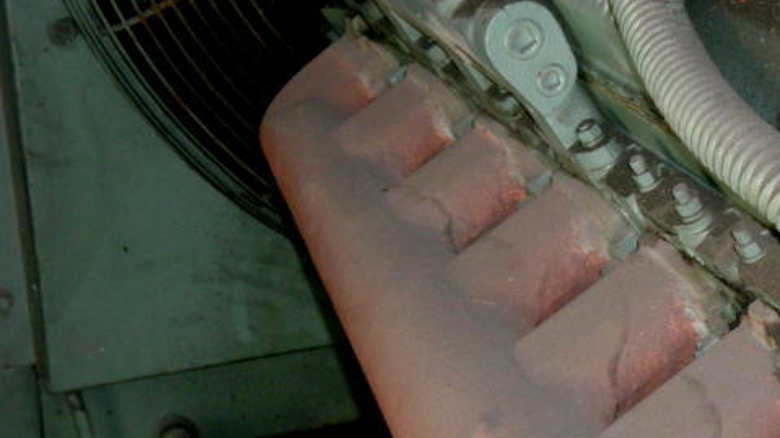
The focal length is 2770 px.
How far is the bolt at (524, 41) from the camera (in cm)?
194.0
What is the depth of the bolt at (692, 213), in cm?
182.0
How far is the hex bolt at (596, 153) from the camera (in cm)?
194.0
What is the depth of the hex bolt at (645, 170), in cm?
187.0
